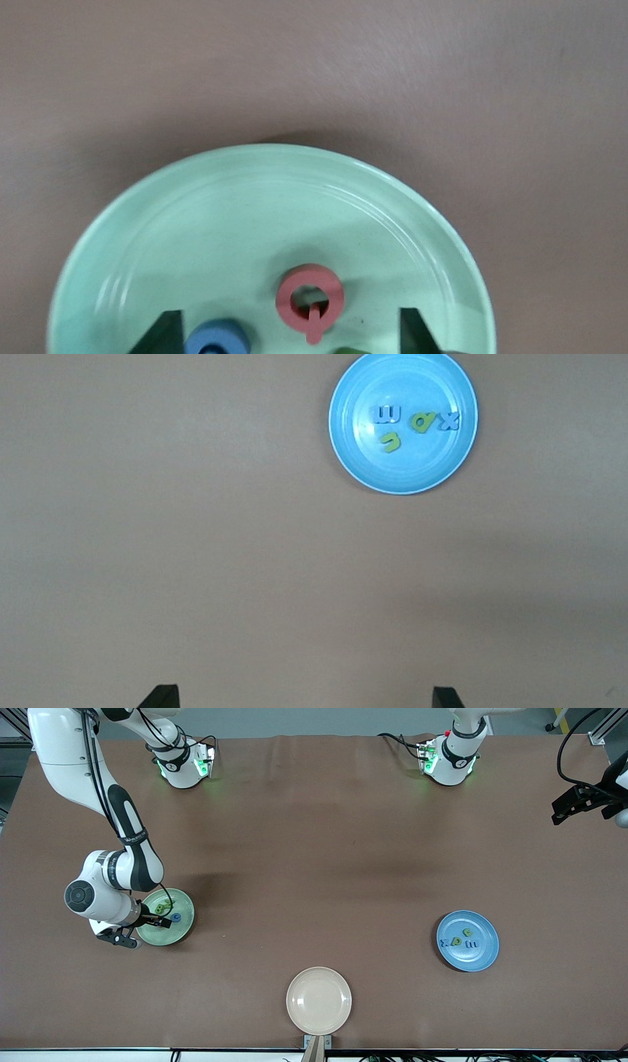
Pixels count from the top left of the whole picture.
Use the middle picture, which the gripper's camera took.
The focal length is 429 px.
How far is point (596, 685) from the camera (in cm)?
63.2
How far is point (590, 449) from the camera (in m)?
0.581
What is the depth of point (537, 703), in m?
0.645
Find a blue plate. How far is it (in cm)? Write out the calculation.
Pixel: (406, 473)
Edge pixels: (349, 473), (458, 364)
Size in the image = sqrt((458 - 349)**2 + (473 - 364)**2) = 154 px
Real size ~ 20.0 cm
Distance = focal length * real size / size in the image = 429 * 20.0 / 154 = 55.7 cm
